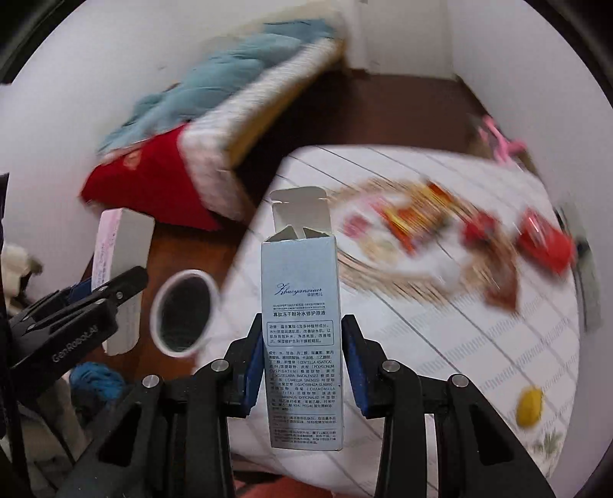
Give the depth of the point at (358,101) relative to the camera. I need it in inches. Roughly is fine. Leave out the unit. 55
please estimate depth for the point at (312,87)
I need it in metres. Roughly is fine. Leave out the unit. 1.70
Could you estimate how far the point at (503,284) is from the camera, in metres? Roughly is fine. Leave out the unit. 0.21
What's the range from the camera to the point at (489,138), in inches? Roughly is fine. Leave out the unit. 27
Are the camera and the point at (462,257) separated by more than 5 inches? Yes.
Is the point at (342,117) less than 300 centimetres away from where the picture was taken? Yes.
